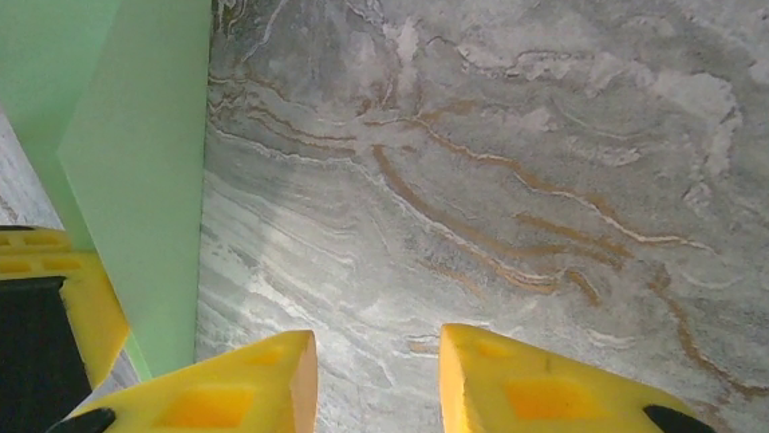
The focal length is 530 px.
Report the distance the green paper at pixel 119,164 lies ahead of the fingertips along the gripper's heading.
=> Still 73 mm.
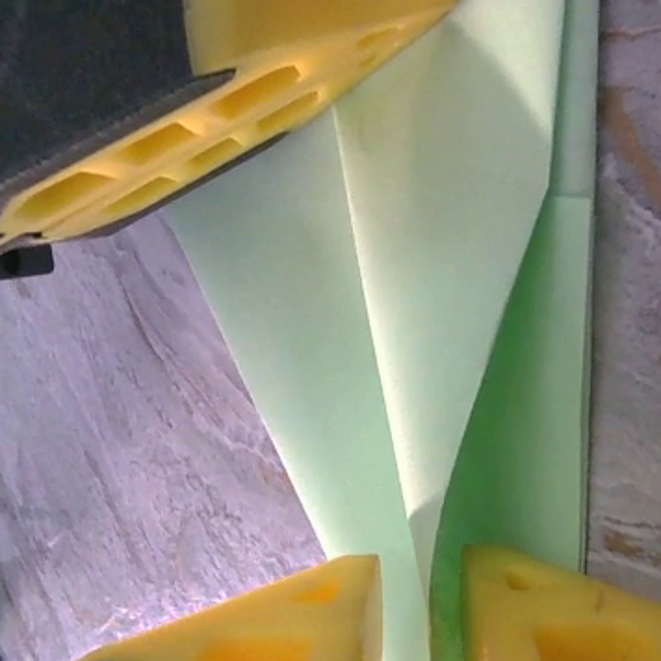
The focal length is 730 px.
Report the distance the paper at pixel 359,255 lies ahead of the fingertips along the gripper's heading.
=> Still 32 mm.
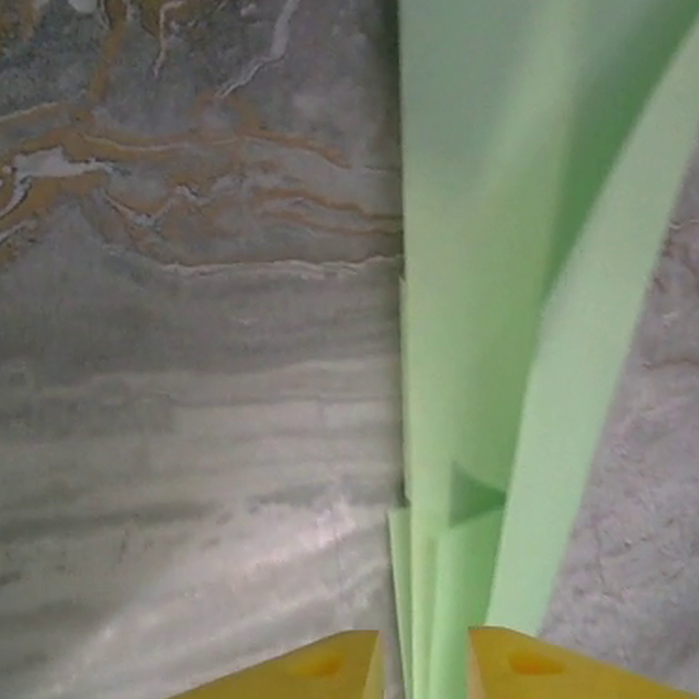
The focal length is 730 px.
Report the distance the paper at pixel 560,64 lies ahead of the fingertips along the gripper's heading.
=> Still 89 mm.
